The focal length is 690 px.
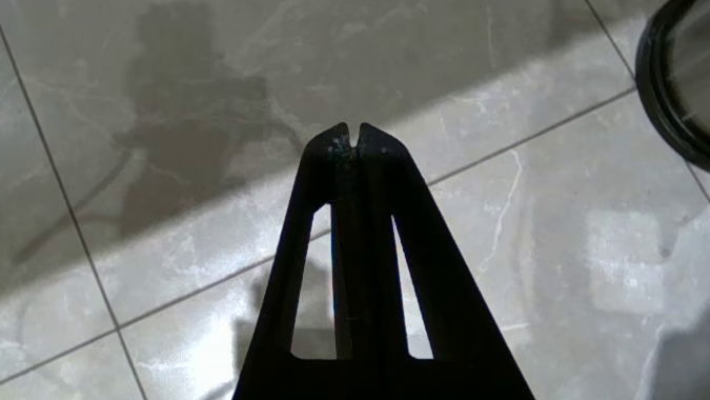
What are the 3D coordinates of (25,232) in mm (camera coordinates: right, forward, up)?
(-338, 679, -33)

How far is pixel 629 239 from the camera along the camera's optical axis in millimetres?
742

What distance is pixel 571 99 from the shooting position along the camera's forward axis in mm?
775

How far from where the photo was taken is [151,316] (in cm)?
67.4

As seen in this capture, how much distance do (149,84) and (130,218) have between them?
0.488 feet

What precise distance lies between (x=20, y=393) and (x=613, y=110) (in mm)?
681

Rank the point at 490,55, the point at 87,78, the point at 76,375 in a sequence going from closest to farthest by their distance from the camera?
the point at 76,375, the point at 87,78, the point at 490,55

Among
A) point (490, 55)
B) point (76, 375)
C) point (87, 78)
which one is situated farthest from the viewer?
point (490, 55)

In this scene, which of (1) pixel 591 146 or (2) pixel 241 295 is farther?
(1) pixel 591 146

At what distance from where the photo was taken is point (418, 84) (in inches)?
29.97

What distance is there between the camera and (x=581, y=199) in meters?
0.748

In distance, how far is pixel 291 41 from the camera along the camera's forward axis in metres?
0.759

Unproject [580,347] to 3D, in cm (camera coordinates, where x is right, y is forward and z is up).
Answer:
(22.1, 71.1, -14.7)

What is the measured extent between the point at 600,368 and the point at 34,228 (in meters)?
0.587

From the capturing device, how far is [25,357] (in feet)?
2.141

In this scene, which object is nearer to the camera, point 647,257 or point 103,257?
point 103,257

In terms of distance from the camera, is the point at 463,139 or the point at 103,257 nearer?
the point at 103,257

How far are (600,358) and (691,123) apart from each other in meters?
0.264

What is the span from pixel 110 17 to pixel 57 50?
0.069m

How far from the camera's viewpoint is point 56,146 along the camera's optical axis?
703 millimetres

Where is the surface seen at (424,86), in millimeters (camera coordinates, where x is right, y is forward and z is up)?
(73, 762, 124)

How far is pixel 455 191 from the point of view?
0.735 m

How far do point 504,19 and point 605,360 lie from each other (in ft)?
1.246
